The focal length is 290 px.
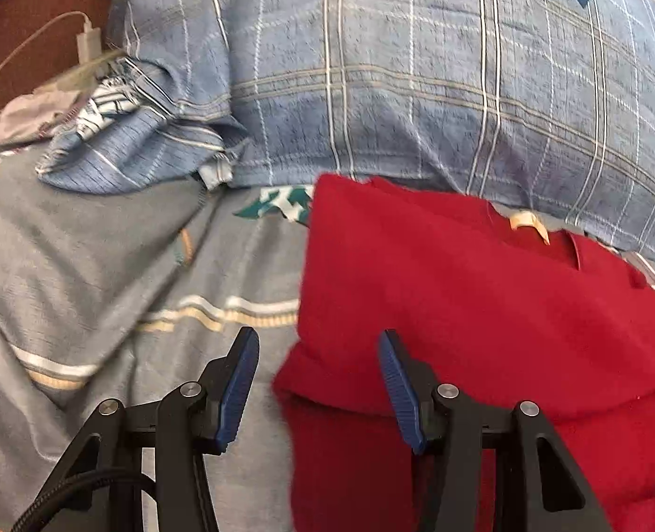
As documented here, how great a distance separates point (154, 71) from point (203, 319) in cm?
26.5

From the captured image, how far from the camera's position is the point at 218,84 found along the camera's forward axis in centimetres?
22.0

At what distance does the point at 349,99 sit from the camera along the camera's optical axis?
231mm

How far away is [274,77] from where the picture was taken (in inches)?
9.19

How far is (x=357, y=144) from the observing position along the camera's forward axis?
259 mm

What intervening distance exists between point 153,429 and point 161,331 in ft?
0.40

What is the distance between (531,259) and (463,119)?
144 mm

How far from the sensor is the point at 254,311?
173mm

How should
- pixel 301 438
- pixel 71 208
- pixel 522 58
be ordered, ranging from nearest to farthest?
pixel 301 438
pixel 71 208
pixel 522 58

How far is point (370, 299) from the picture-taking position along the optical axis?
5.92 inches

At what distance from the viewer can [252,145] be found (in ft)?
0.92

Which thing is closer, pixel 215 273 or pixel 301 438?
pixel 301 438

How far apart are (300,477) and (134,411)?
7.8cm

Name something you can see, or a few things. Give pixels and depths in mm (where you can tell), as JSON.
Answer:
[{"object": "grey bedsheet", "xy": [100, 260], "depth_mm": 163}, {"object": "big blue plaid pillow", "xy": [439, 77], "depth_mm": 207}, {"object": "red garment", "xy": [486, 307], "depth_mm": 139}, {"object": "grey cloth", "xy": [6, 124]}, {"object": "crumpled blue cloth", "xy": [133, 138], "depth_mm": 193}]

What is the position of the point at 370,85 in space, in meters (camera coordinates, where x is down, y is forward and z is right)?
(-0.162, 0.220, 0.040)

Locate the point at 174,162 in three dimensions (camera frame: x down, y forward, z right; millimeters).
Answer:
(-100, 235, -145)

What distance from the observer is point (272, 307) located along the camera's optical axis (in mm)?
173

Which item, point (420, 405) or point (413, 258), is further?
point (413, 258)
